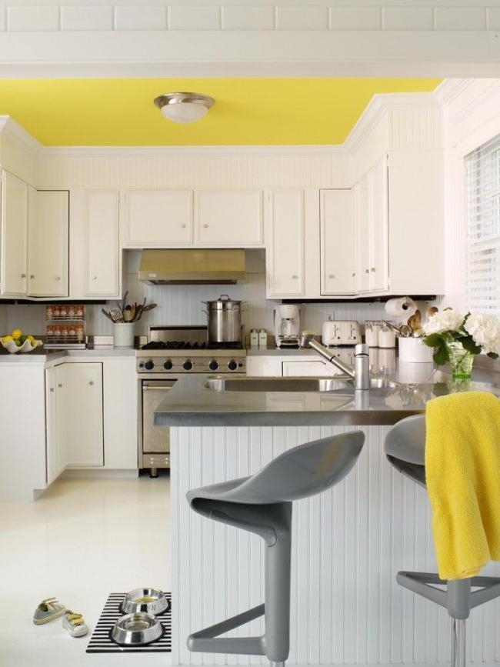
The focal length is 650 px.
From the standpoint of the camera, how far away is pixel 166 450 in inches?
190

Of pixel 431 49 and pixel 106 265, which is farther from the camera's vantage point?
pixel 106 265

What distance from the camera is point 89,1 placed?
2.16 meters

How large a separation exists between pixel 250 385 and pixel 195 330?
8.61 ft

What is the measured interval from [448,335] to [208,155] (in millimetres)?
3185

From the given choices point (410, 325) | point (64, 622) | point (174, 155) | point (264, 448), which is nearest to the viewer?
point (264, 448)

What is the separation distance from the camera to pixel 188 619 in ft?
7.07

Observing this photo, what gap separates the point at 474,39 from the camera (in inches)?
86.2

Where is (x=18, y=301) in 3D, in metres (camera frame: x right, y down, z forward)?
(-1.89, -0.26, 5.29)

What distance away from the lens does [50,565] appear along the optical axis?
10.4ft

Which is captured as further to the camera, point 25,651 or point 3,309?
point 3,309

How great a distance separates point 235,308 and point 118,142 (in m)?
1.53

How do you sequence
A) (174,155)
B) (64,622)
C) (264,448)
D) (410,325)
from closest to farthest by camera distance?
(264,448), (64,622), (410,325), (174,155)

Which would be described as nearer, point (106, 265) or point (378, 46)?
point (378, 46)

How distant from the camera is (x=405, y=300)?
4344 millimetres

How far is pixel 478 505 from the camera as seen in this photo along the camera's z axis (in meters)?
1.69

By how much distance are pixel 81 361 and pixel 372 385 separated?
2.74 meters

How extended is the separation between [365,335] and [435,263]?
135cm

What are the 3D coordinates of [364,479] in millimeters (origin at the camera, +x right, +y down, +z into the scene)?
(384, 491, 2178)

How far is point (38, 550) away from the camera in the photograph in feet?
11.0

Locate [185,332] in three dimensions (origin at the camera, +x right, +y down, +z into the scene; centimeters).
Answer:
(-54, -1, 540)

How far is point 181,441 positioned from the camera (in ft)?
6.98

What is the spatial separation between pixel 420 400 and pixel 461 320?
0.49 metres
